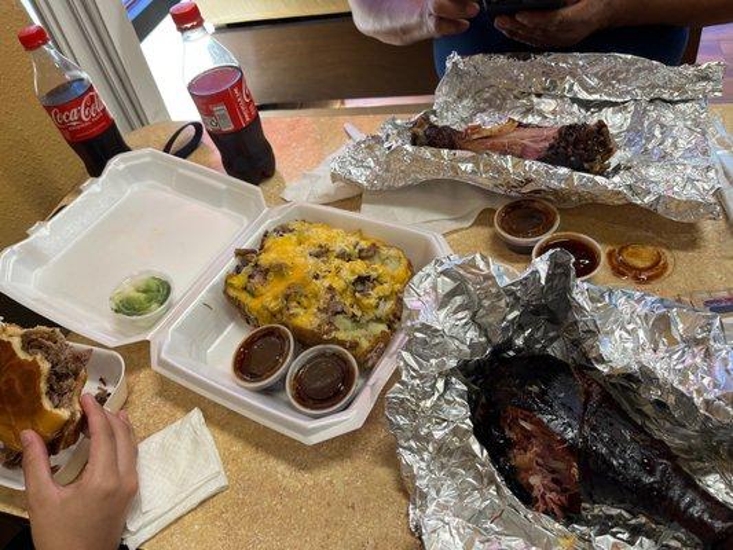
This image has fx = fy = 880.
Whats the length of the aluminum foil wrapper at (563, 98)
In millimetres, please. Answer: 380 mm
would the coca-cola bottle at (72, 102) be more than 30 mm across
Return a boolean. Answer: true
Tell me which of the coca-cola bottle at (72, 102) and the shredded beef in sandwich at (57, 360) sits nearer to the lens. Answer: the shredded beef in sandwich
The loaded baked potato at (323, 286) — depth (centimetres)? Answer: 78.9 cm
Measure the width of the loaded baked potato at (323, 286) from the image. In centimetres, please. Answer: 10.7 cm
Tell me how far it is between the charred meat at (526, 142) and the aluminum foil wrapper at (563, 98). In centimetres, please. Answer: 10.2 cm
